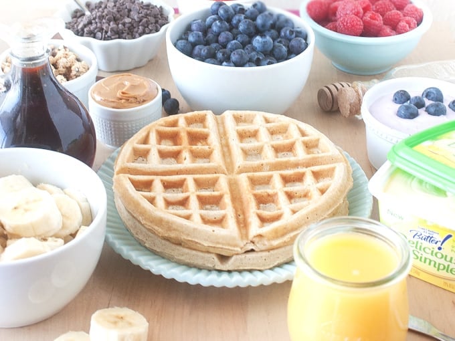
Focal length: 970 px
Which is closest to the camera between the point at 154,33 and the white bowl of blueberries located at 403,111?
the white bowl of blueberries located at 403,111
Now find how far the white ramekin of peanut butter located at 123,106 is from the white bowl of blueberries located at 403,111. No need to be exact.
I'd say 25 centimetres.
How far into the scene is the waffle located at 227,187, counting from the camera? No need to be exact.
Approximately 78 centimetres.
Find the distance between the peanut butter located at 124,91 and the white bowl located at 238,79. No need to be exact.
Close to 10 centimetres.
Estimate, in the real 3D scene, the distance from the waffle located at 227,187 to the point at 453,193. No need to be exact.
I get 18 centimetres.
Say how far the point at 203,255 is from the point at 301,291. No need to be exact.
Somewhere around 11 centimetres.
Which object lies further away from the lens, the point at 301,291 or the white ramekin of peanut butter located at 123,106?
The white ramekin of peanut butter located at 123,106 lies farther out.
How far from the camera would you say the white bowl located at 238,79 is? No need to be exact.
It's about 87 centimetres away.
